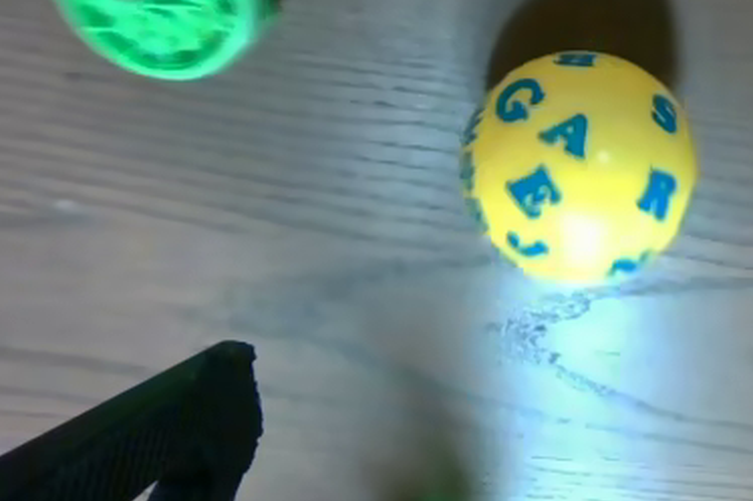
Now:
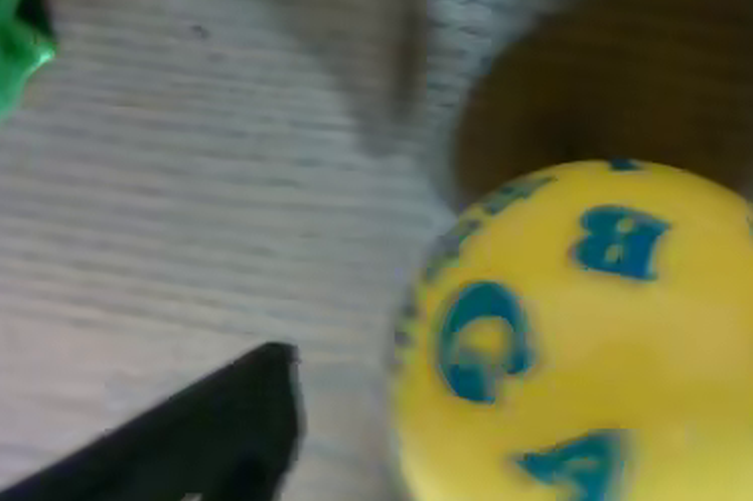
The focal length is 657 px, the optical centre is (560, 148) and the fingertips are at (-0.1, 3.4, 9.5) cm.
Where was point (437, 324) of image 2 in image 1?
[497, 102]
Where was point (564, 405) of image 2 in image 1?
[557, 110]
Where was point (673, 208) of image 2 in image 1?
[600, 54]
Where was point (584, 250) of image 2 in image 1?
[562, 61]
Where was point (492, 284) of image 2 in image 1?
[521, 80]
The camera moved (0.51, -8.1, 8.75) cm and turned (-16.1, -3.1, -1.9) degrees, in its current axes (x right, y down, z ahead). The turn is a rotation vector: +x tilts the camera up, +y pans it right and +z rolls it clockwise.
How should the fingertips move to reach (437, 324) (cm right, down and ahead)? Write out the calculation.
In image 1: (497, 102)
Lens distortion: small
With the camera's turn undone = (497, 102) rotated by (16.1, 3.1, 1.9) degrees = (535, -94)
Parallax in y = -94 - 324 = -418 px
Pixels from centre = -94 - 148 = -242 px
Depth = (focal length * move down - pixels from centre * move ahead) / parallax = (657 * (-8.1) - (-242) * 8.75) / (-418) = (-5321.7 - (-2117.5)) / (-418) = -3204.2 / (-418) = 7.7 cm
Right of the camera = (x - centre x) * depth / focal length = (437 - 560) * 7.7 / 657 = -1.4 cm
Down from the camera = (y - centre y) * depth / focal length = (324 - 148) * 7.7 / 657 = 2.1 cm
From the fingertips = (right, down, depth) - fingertips = (-1.4, 2.1, 7.7) - (-0.1, 3.4, 9.5) = (-1.3, -1.3, -1.8) cm
Between the fingers? no
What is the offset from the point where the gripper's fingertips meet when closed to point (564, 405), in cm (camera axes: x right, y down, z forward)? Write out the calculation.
In image 1: (557, 110)
Lens distortion: small
With the camera's turn undone = (557, 110) rotated by (16.1, 3.1, 1.9) degrees = (598, -83)
Parallax in y = -83 - 405 = -488 px
Pixels from centre = -83 - 148 = -231 px
Depth = (focal length * move down - pixels from centre * move ahead) / parallax = (657 * (-8.1) - (-231) * 8.75) / (-488) = (-5321.7 - (-2021.25)) / (-488) = -3300.45 / (-488) = 6.8 cm
Right of the camera = (x - centre x) * depth / focal length = (564 - 560) * 6.8 / 657 = 0.0 cm
Down from the camera = (y - centre y) * depth / focal length = (405 - 148) * 6.8 / 657 = 2.7 cm
From the fingertips = (right, down, depth) - fingertips = (0.0, 2.7, 6.8) - (-0.1, 3.4, 9.5) = (0.1, -0.7, -2.7) cm
Between the fingers? no
